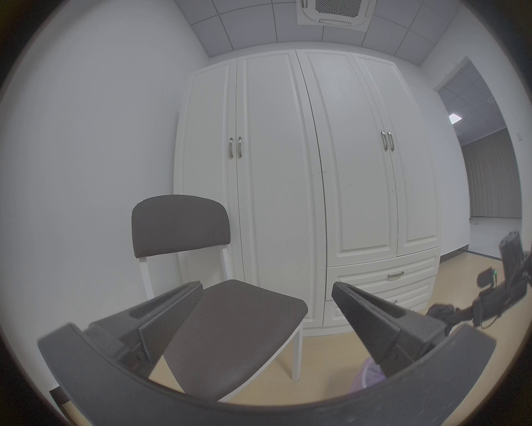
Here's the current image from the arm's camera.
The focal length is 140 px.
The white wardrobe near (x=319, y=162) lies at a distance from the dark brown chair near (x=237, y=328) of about 69 cm.
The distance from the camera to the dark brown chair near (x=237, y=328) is 29 cm.
